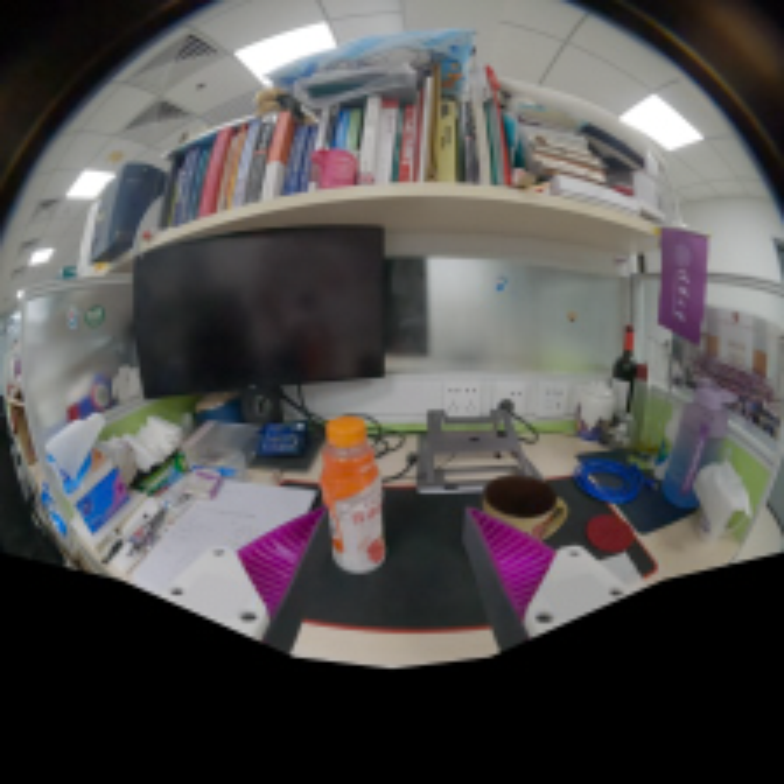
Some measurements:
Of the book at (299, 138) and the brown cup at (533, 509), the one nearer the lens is the brown cup.
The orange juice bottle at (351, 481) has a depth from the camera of 25.9 centimeters.
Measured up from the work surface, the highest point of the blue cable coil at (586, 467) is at 1.6 centimeters.
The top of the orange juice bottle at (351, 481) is 19.6 centimeters above the work surface.
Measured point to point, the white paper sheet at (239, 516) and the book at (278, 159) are 63.6 centimeters apart.
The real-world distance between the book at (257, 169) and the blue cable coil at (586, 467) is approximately 86.8 centimeters.
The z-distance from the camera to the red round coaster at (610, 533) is 31.5 centimeters.
